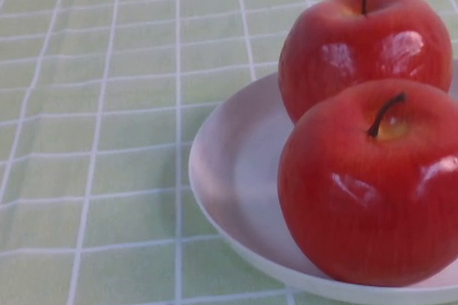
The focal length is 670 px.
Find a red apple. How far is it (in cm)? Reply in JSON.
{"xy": [385, 172], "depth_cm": 23.2}
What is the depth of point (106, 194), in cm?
34.7
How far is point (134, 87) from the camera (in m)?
0.425
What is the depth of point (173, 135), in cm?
38.0
